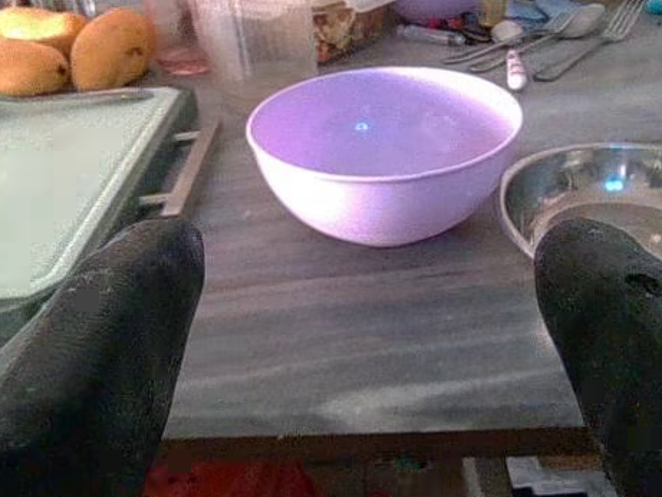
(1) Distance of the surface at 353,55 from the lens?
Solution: 22.1 inches.
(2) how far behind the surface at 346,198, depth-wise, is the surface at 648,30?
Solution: 11.8 inches.
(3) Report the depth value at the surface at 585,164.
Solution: 12.2 inches.
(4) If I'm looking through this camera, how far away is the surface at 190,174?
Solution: 13.9 inches.
